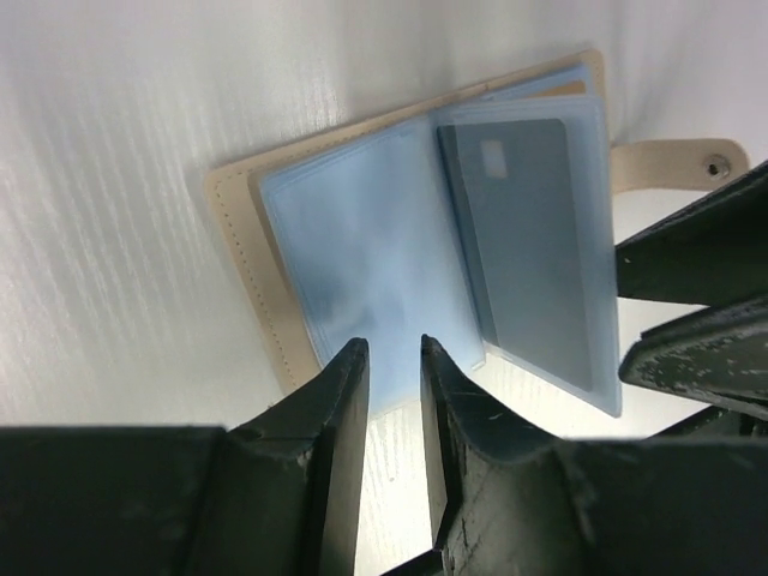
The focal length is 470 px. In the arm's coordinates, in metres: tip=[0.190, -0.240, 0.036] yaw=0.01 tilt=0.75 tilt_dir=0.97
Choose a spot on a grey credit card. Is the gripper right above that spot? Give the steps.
Grey credit card: at (508, 168)
Going straight down, the gripper lands at: (365, 328)
Gap right in the picture ≈ 0.030 m
Gap up in the picture ≈ 0.055 m
Picture right, in the arm's axes = (cos(yaw), sin(yaw)) = (cos(0.01), sin(0.01)) = (1.000, 0.010)
Picture up, in the arm's axes = (-sin(yaw), cos(yaw)) = (-0.010, 1.000)
Move = gap right * picture right + gap up * picture up = 0.030 * (1.000, 0.010) + 0.055 * (-0.010, 1.000) = (0.029, 0.055) m
New position = tip + move = (0.190, -0.240) + (0.029, 0.055) = (0.219, -0.185) m
Length of the move = sqrt(0.029^2 + 0.055^2) = 0.062 m
Lined up (within 0.02 m)? 0.062 >= 0.02, so no
